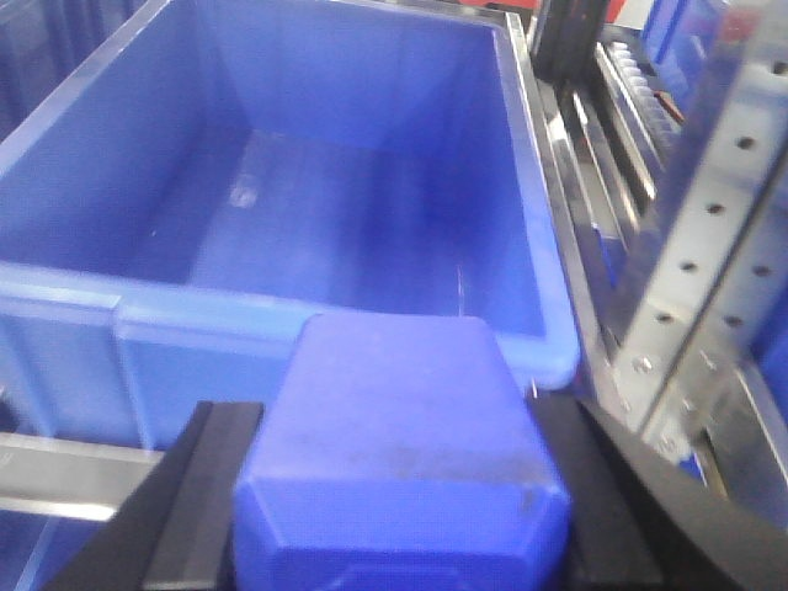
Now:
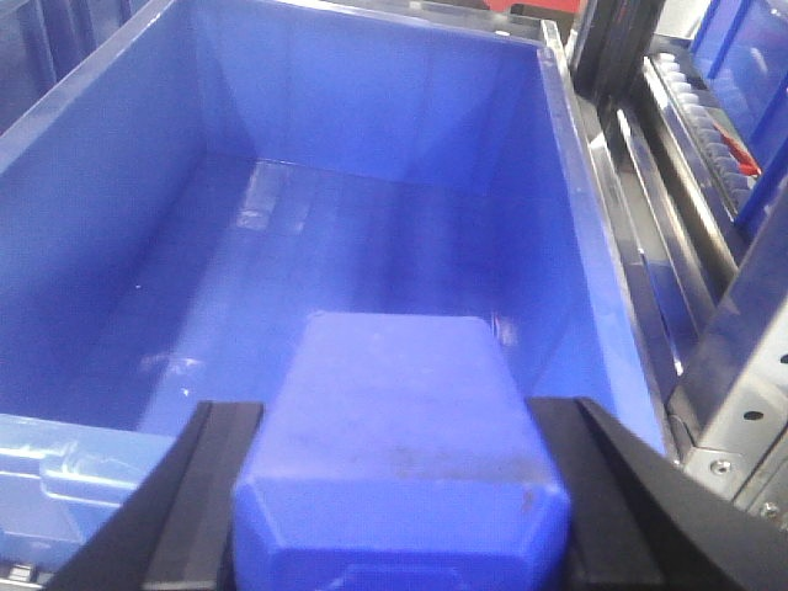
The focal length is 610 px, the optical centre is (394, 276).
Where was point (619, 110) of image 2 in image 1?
[575, 93]
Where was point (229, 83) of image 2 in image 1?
[226, 62]
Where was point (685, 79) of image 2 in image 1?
[635, 65]
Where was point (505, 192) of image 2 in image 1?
[468, 155]
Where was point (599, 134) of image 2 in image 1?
[556, 115]
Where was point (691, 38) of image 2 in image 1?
[641, 28]
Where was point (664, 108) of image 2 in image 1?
[614, 91]
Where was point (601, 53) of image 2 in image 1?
[558, 41]
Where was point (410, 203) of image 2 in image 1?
[387, 169]
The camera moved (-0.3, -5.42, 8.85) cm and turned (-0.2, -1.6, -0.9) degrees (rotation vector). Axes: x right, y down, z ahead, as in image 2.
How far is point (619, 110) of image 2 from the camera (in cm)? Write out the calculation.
Same point in image 1: (575, 93)
Lens distortion: small
With the camera's turn undone = (575, 93) rotated by (0.2, 1.6, 0.9) degrees = (597, 92)
Disparity in x = 597 - 619 = -22 px
Pixels from centre = 597 - 394 = 203 px
Depth = (focal length * move right - pixels from centre * move ahead) / disparity = (610 * (-0.3) - 203 * 8.85) / (-22) = (-183 - 1796.55) / (-22) = -1979.55 / (-22) = 90.0 cm
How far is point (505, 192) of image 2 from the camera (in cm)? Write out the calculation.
Same point in image 1: (468, 155)
Lens distortion: small
With the camera's turn undone = (468, 155) rotated by (0.2, 1.6, 0.9) degrees = (487, 154)
Disparity in y = 154 - 192 = -38 px
Pixels from centre = 154 - 276 = -122 px
Depth = (focal length * move down - pixels from centre * move ahead) / disparity = (610 * (-5.42) - (-122) * 8.85) / (-38) = (-3306.2 - (-1079.7)) / (-38) = -2226.5 / (-38) = 58.6 cm
